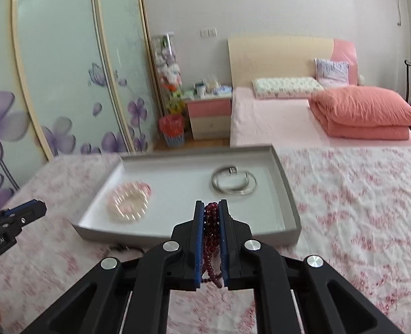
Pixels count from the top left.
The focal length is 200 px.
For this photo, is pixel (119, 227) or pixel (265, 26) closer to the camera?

pixel (119, 227)

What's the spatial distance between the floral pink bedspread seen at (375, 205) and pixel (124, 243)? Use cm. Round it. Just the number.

38

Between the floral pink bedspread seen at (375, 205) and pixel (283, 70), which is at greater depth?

pixel (283, 70)

